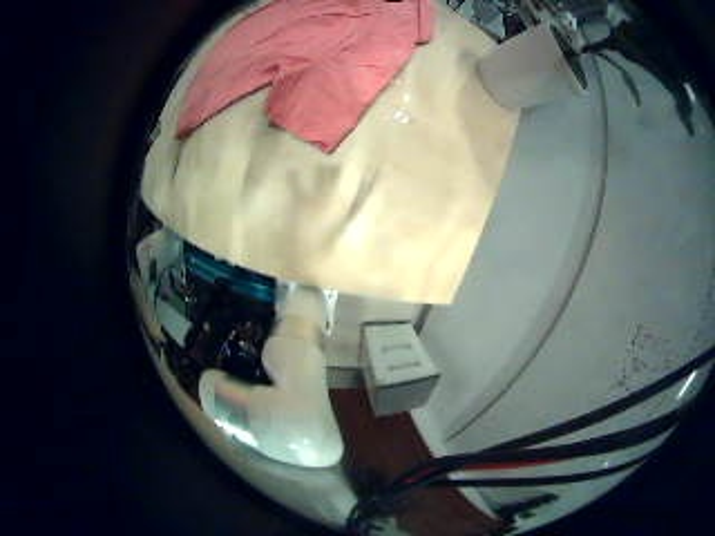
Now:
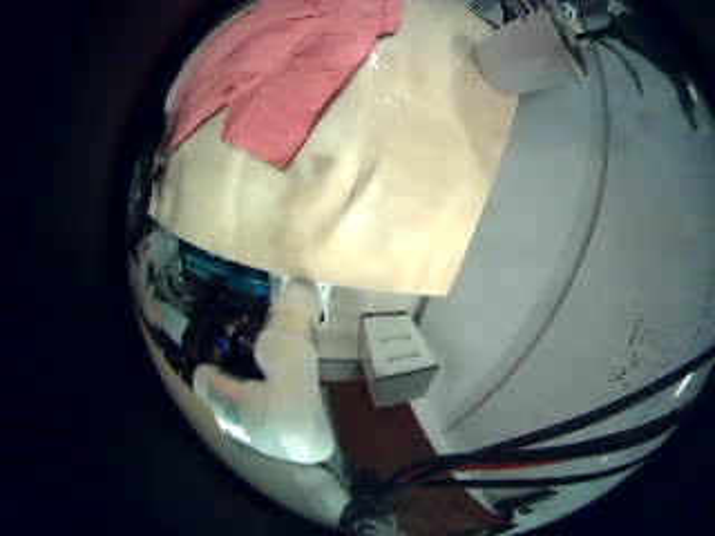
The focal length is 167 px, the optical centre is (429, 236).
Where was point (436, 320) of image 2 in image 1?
[437, 330]
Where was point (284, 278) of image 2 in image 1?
[291, 284]
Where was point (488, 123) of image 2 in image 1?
[490, 137]
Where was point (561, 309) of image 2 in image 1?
[563, 318]
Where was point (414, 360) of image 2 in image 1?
[415, 369]
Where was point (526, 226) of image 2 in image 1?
[527, 236]
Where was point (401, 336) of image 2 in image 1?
[401, 345]
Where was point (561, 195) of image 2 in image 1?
[562, 205]
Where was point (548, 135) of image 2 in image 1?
[549, 146]
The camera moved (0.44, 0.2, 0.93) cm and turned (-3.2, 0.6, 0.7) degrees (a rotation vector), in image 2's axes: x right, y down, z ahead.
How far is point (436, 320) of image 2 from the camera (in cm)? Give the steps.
In image 1: (437, 330)
Lens distortion: too large to triangulate
Estimated depth ≈ 108.7 cm
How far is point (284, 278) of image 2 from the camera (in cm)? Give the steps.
In image 1: (291, 284)
Lens distortion: too large to triangulate
Estimated depth ≈ 25.0 cm
